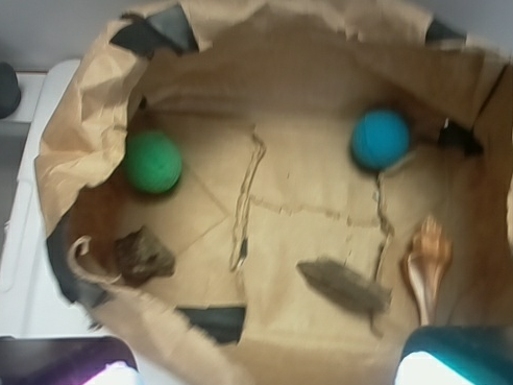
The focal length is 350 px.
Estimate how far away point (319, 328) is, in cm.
23.9
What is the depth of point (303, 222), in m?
0.254
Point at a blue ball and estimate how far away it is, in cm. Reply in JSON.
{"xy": [381, 135], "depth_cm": 23.5}
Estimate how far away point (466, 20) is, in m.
0.214
